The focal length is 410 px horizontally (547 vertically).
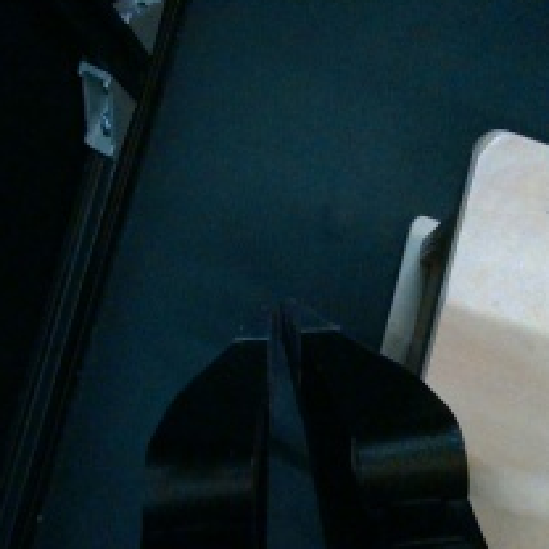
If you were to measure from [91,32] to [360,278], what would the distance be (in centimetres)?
16.7

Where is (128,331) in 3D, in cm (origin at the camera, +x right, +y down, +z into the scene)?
(-8.9, 2.6, 25.1)

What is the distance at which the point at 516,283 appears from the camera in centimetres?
11.6

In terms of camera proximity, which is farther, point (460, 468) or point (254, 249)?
point (254, 249)

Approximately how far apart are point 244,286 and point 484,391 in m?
0.149

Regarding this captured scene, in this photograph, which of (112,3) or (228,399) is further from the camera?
(112,3)

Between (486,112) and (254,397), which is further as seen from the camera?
(486,112)

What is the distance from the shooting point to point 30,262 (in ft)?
0.723

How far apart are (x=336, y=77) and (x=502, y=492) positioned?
0.186 metres

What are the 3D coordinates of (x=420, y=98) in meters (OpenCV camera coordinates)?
(0.084, -0.076, 0.234)

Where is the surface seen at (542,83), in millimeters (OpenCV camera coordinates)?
(149, -80, 225)

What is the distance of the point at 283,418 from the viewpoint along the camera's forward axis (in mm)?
233

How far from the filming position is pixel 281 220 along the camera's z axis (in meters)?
0.242

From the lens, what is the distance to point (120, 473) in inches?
9.69

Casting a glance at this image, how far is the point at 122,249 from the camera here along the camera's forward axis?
25.4 centimetres

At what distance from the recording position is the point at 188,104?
0.254 m

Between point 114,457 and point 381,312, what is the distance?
170 millimetres

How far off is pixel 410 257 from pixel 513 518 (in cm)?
12.8

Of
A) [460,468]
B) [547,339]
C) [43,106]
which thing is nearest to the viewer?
[460,468]

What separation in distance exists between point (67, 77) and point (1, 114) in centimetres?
3.9

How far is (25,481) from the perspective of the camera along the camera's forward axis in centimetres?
23.7

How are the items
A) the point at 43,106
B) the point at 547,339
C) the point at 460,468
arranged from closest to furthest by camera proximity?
the point at 460,468 < the point at 547,339 < the point at 43,106

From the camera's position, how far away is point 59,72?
0.669ft
